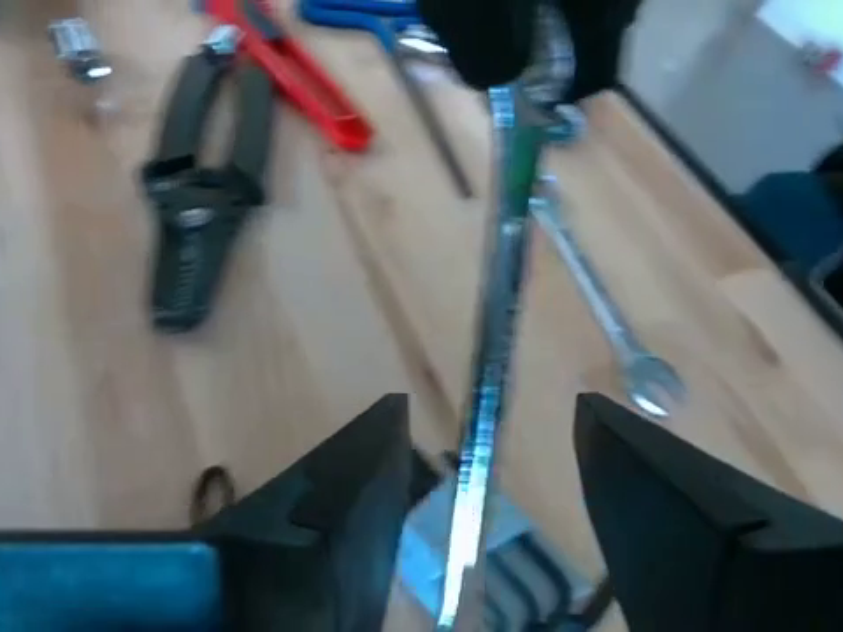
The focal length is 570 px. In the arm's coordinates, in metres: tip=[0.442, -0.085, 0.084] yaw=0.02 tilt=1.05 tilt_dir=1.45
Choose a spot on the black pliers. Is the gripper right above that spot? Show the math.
Black pliers: pixel (204, 199)
Where the gripper would land: (420, 548)
Gap right in the picture ~ -0.094 m
Gap up in the picture ~ 0.130 m
Picture right, in the arm's axes = (cos(yaw), sin(yaw)) = (cos(0.02), sin(0.02)) = (1.000, 0.020)
Picture up, in the arm's axes = (-sin(yaw), cos(yaw)) = (-0.020, 1.000)
Move = gap right * picture right + gap up * picture up = -0.094 * (1.000, 0.020) + 0.130 * (-0.020, 1.000) = (-0.097, 0.128) m
Target = tip + move = (0.442, -0.085) + (-0.097, 0.128) = (0.345, 0.043) m
Length of the move = sqrt((-0.097)**2 + 0.128**2) = 0.161 m
Lined up (within 0.02 m)? 0.161 >= 0.02, so no
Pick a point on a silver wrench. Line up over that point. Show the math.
Silver wrench: pixel (652, 385)
Where the gripper would land: (420, 548)
Gap right in the picture ~ 0.104 m
Gap up in the picture ~ 0.081 m
Picture right, in the arm's axes = (cos(yaw), sin(yaw)) = (cos(0.02), sin(0.02)) = (1.000, 0.020)
Picture up, in the arm's axes = (-sin(yaw), cos(yaw)) = (-0.020, 1.000)
Move = gap right * picture right + gap up * picture up = 0.104 * (1.000, 0.020) + 0.081 * (-0.020, 1.000) = (0.102, 0.083) m
Target = tip + move = (0.442, -0.085) + (0.102, 0.083) = (0.544, -0.002) m
Length of the move = sqrt(0.102**2 + 0.083**2) = 0.132 m
Lined up already (within 0.02 m)? 0.132 >= 0.02, so no
